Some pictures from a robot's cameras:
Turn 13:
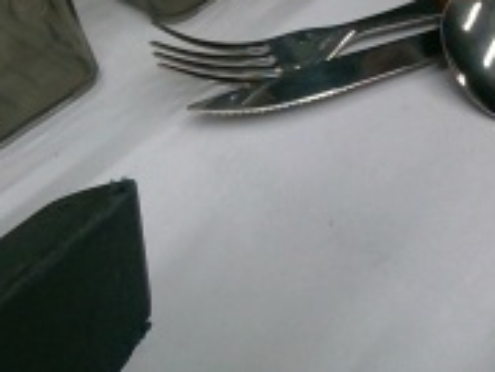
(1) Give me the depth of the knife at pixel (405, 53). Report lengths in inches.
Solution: About 7.9 inches
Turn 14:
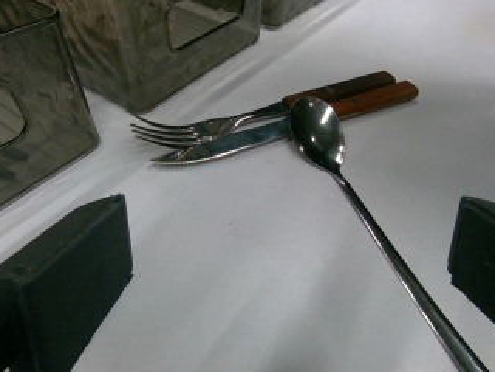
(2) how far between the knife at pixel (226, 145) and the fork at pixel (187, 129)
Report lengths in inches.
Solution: About 1.1 inches
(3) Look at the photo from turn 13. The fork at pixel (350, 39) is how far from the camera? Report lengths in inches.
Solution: About 8.3 inches
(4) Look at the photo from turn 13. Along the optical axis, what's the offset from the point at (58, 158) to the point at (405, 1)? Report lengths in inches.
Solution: About 1.2 inches
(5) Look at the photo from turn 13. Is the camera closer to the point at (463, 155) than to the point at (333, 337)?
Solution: No
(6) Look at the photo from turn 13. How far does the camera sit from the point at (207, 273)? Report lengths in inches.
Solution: About 6.5 inches
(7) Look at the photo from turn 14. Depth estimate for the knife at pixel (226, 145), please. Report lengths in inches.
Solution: About 8.1 inches
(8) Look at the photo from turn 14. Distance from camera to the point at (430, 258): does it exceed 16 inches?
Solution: No
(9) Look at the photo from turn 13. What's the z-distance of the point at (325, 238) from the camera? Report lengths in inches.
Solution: About 6.6 inches
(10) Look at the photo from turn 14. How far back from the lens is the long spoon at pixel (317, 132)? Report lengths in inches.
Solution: About 8.2 inches
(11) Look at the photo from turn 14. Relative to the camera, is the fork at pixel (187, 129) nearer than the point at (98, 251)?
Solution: No
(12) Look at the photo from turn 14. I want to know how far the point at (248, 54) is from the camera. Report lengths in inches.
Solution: About 11.4 inches
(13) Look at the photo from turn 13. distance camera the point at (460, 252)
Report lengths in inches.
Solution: About 6.2 inches
